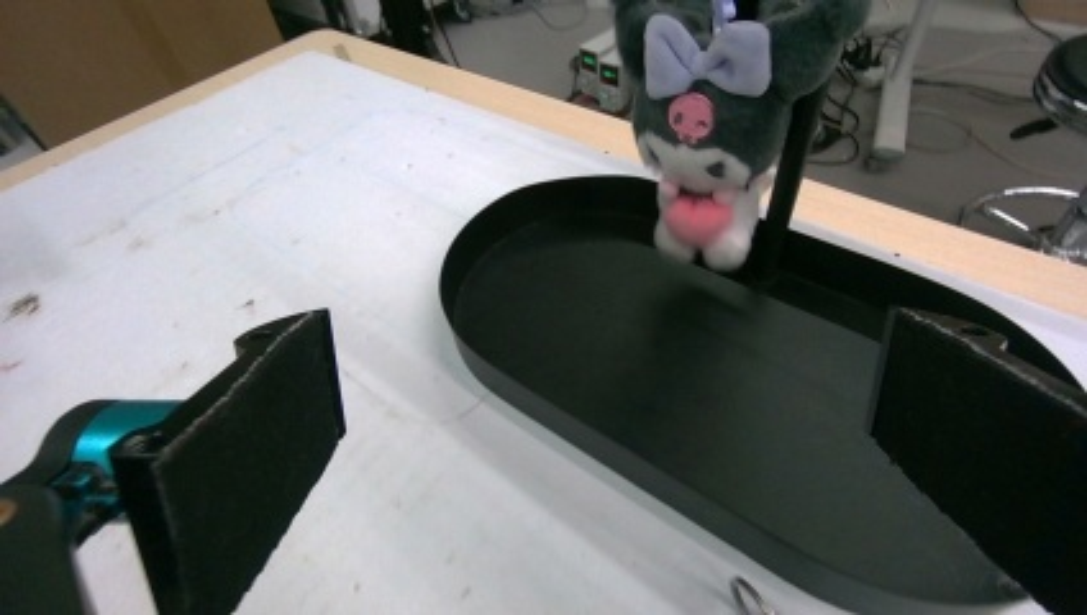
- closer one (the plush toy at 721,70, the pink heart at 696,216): the plush toy
